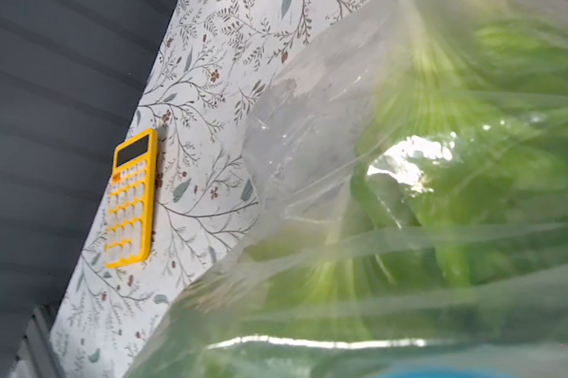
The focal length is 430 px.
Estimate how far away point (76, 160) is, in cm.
60.6
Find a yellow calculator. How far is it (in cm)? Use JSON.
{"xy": [132, 187], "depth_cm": 47.9}
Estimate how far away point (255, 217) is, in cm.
35.9
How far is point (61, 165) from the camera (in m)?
0.595
